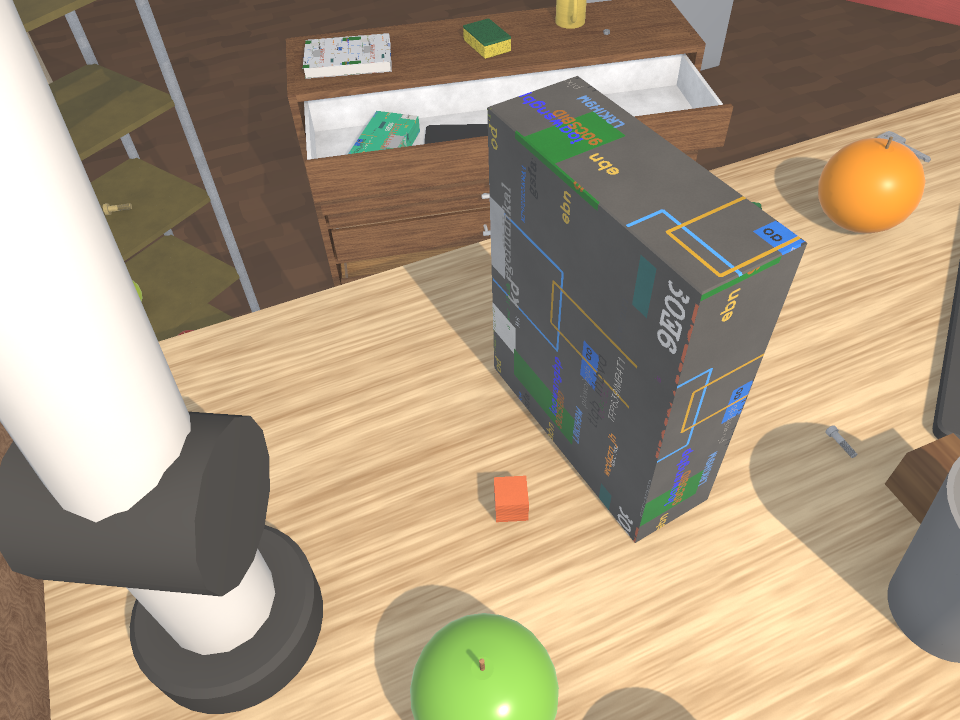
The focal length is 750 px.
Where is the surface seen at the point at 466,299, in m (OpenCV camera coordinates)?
(-0.011, -0.050, 0.622)

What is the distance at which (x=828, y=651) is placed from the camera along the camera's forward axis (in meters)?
0.427

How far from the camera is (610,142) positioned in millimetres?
378

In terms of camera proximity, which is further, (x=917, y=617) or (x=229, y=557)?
(x=917, y=617)

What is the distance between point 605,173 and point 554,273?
2.82 inches

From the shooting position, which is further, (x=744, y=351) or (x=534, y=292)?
(x=534, y=292)

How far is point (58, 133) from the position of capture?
0.219m

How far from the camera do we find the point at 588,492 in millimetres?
499

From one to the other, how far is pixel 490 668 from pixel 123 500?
184mm

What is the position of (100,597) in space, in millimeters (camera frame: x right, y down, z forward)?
(-234, 147, 462)

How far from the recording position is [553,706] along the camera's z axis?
1.208ft

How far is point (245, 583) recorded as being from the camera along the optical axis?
38.0cm

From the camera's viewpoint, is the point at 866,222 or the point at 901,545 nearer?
the point at 901,545

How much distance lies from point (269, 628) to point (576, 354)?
0.230 meters

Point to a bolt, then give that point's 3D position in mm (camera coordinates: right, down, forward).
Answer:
[840, 440], at (247, 55, 512)

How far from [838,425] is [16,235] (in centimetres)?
50.4

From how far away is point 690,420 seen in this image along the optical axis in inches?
15.28

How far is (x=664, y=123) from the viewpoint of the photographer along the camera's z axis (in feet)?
4.878
